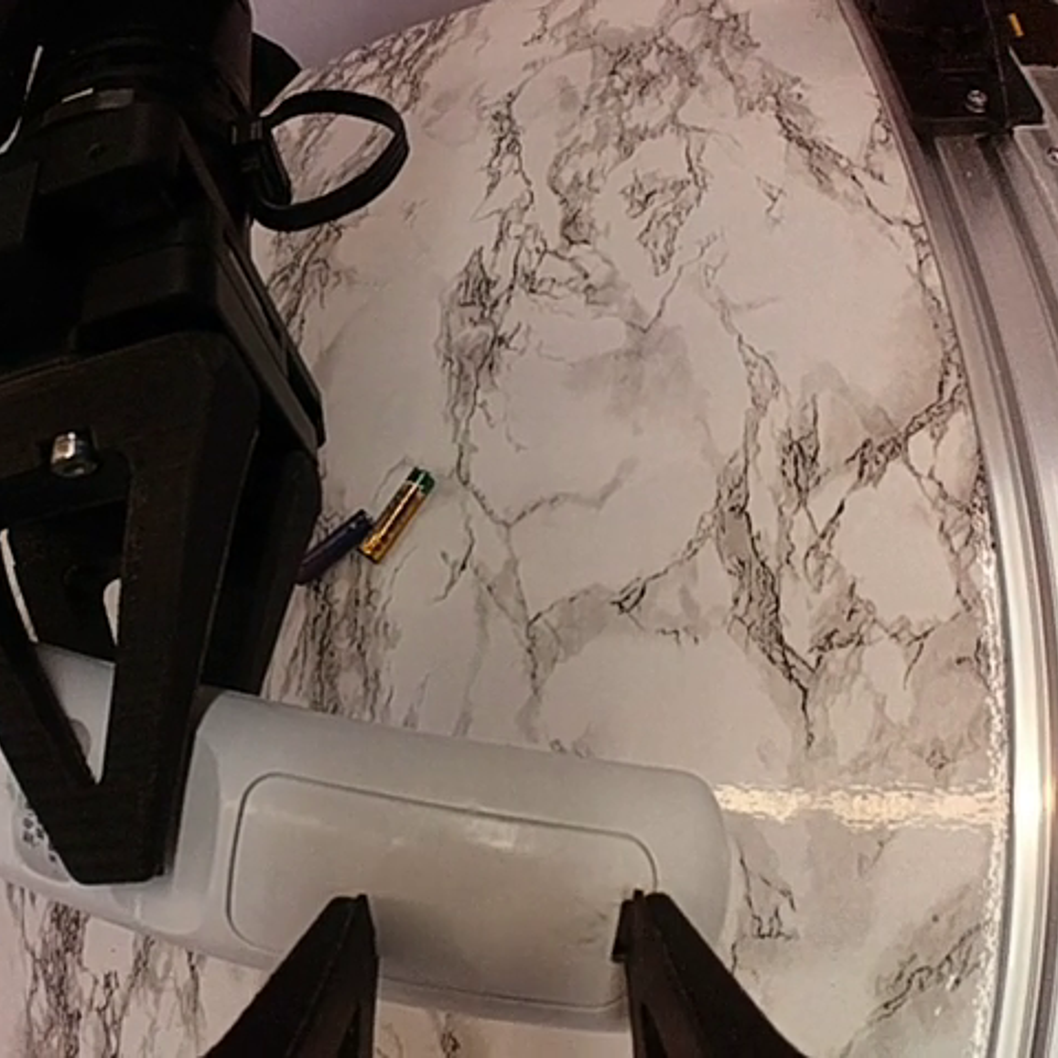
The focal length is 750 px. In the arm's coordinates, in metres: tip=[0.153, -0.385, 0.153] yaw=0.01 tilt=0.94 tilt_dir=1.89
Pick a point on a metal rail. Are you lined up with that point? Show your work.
Metal rail: pixel (1052, 441)
Going straight down, the gripper lands at: (499, 931)
Gap right in the image ≈ 0.154 m
Gap up in the image ≈ 0.127 m
Image right, in the arm's axes = (cos(yaw), sin(yaw)) = (cos(0.01), sin(0.01)) = (1.000, 0.010)
Image up, in the arm's axes = (-sin(yaw), cos(yaw)) = (-0.010, 1.000)
Move = gap right × image right + gap up × image up = 0.154 × (1.000, 0.010) + 0.127 × (-0.010, 1.000) = (0.153, 0.129) m
Goal = tip + move = (0.153, -0.385) + (0.153, 0.129) = (0.306, -0.256) m
Distance to move = √(0.153² + 0.129²) = 0.200 m
Lined up (within 0.02 m)? 0.200 ≥ 0.02, so no
